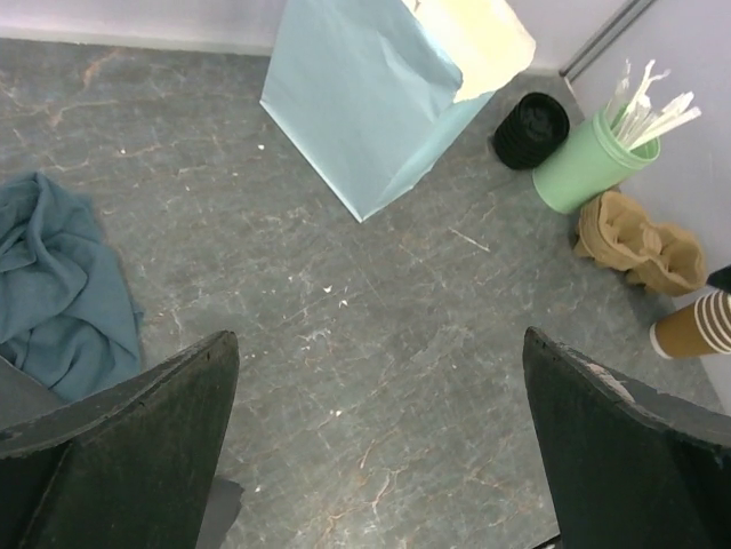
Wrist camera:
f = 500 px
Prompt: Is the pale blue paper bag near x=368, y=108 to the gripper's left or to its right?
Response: Left.

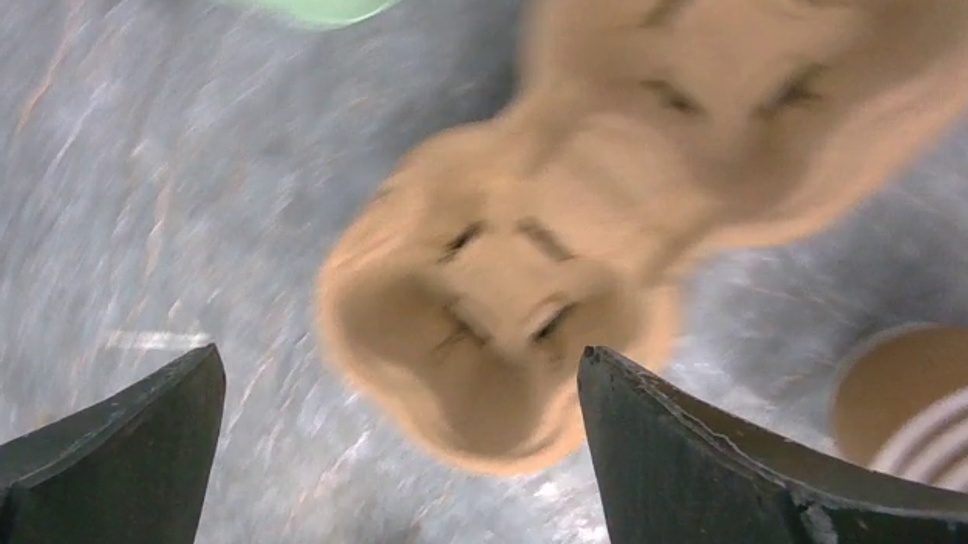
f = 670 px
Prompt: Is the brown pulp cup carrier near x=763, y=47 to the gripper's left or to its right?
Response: Right.

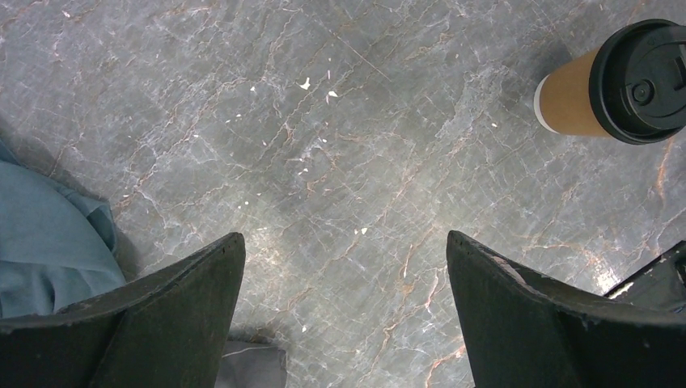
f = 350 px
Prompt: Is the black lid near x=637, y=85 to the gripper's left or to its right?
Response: Right.

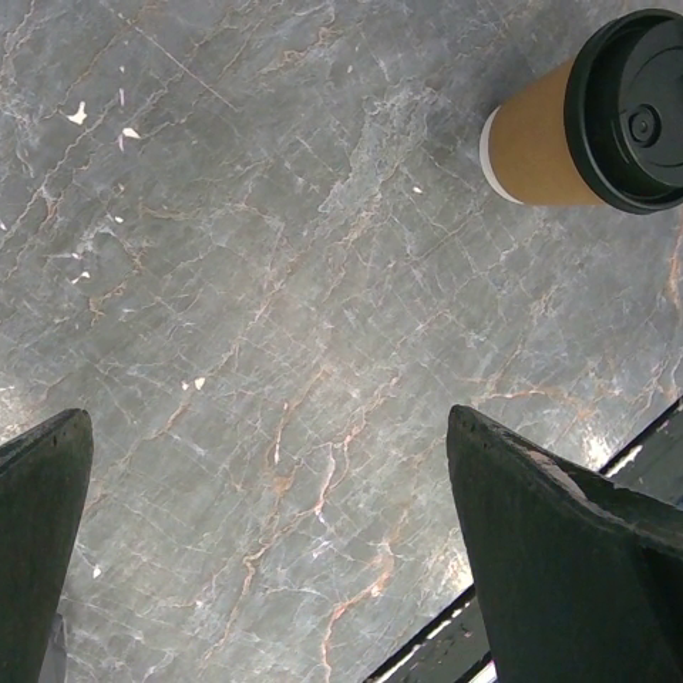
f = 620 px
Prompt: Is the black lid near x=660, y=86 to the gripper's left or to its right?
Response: Right.

